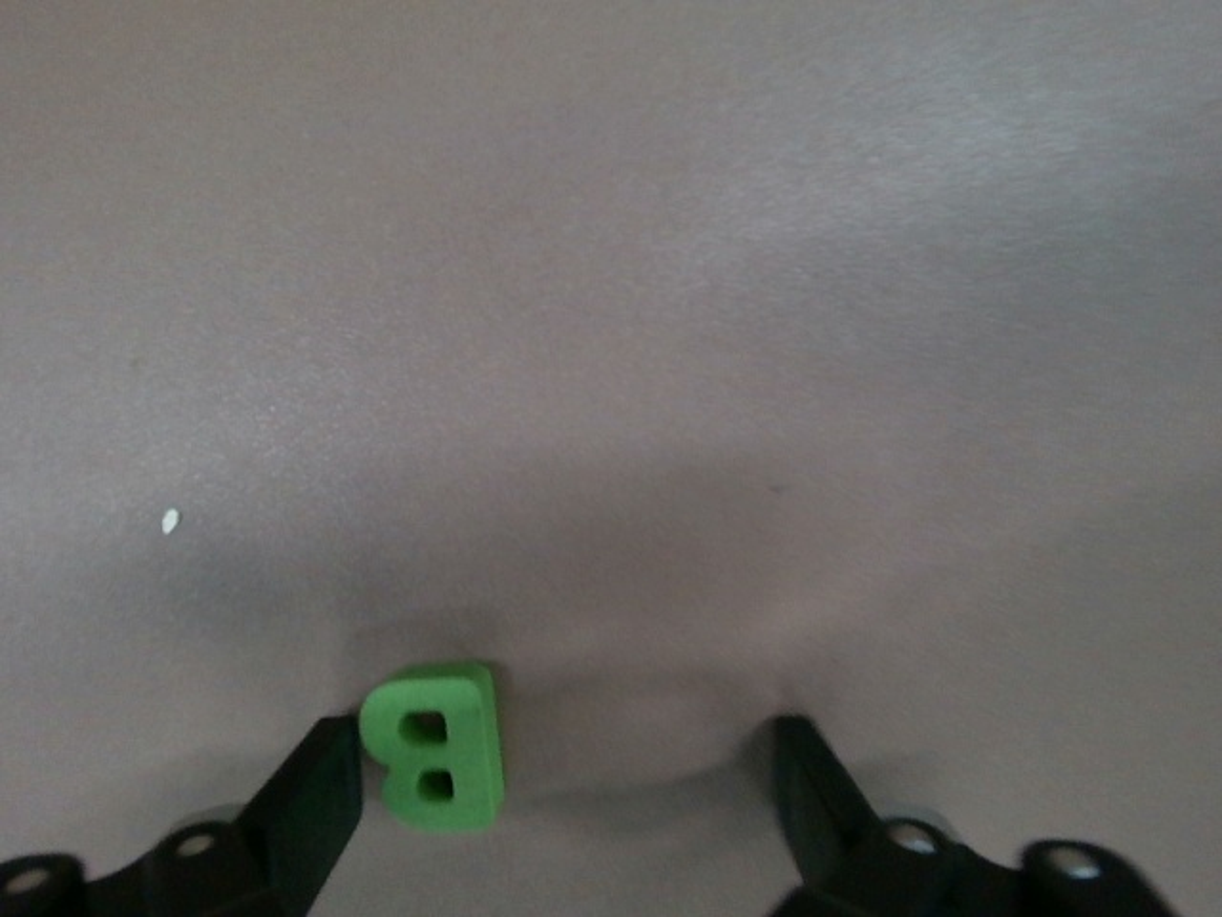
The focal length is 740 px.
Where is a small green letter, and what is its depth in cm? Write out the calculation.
Pixel: (430, 721)
Opposite edges: (422, 668), (439, 829)
Span in pixels = √((439 − 422)² + (829 − 668)²) = 162 px
Real span ≈ 3.2 cm
Distance = focal length × real span / span in pixels = 740 × 3.2 / 162 = 14.6 cm
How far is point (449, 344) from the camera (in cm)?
14.1
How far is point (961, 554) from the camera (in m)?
0.138
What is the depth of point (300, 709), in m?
0.152
